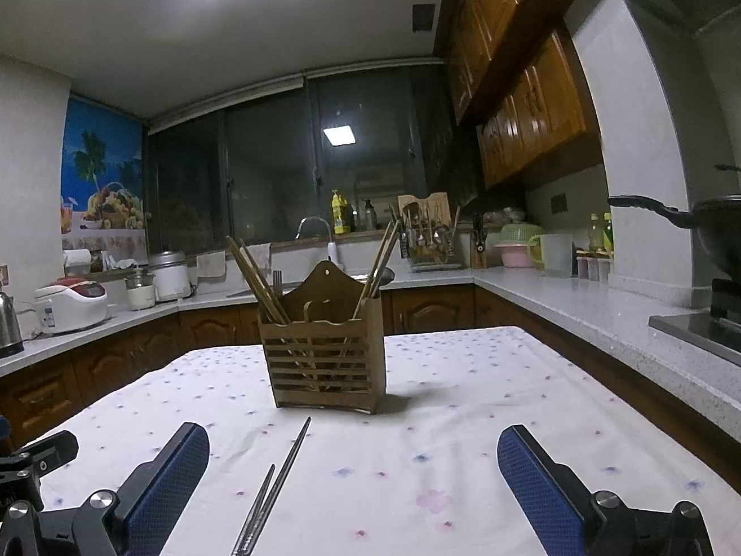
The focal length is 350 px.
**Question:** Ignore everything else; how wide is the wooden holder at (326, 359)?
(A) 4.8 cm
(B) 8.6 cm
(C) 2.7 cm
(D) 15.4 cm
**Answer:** D

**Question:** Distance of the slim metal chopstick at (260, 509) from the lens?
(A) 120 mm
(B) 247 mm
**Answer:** B

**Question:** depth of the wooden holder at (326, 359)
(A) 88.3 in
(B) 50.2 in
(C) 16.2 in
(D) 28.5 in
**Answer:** C

